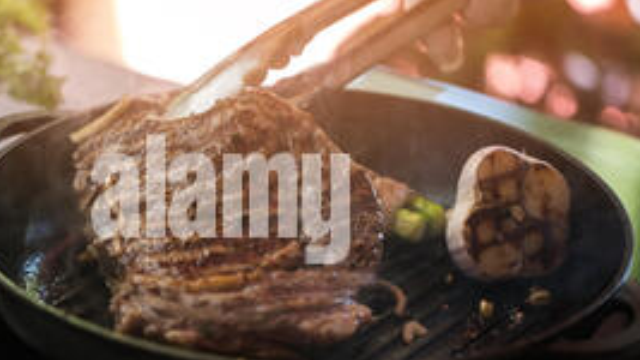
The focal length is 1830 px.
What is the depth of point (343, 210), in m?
0.761
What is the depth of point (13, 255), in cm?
79.9
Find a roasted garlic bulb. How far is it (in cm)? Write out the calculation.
Pixel: (509, 217)
Endpoints: (497, 279), (518, 152)
Apparent size = sqrt((518 - 497)^2 + (279 - 152)^2) = 129 px
True size ≈ 5.5 cm
Distance = focal length * true size / apparent size = 1830 * 5.5 / 129 = 78.0 cm
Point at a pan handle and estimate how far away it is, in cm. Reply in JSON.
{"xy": [617, 337], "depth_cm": 68.0}
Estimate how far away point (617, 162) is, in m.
0.950
